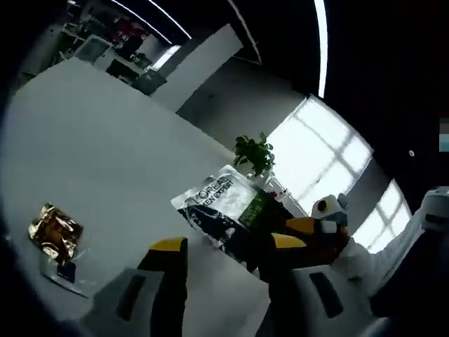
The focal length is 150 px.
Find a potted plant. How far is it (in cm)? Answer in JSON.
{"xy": [253, 154], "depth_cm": 108.0}
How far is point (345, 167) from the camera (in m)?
1.989
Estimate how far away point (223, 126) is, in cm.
292.2
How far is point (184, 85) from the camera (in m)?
2.473
